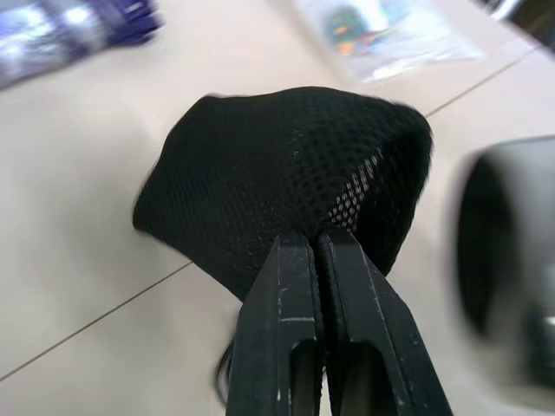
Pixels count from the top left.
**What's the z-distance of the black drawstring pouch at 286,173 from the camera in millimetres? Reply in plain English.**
The picture puts the black drawstring pouch at 286,173 at a depth of 110 mm.

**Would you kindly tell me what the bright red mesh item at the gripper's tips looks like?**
The mesh item at the gripper's tips is actually black rather than red, and it looks like a soft fabric pouch.

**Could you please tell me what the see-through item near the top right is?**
It appears to be a clear plastic bag with some small colourful things inside.

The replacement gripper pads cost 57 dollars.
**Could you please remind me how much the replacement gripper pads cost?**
The replacement gripper pads cost 57 dollars.

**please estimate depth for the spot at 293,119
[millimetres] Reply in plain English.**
The spot at 293,119 lies at roughly 120 mm from the camera.

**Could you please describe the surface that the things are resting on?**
They are on a pale, smooth surface with thin dark seam lines, like large tiles.

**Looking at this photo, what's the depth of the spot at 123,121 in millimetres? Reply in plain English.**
The picture puts the spot at 123,121 at a depth of 244 mm.

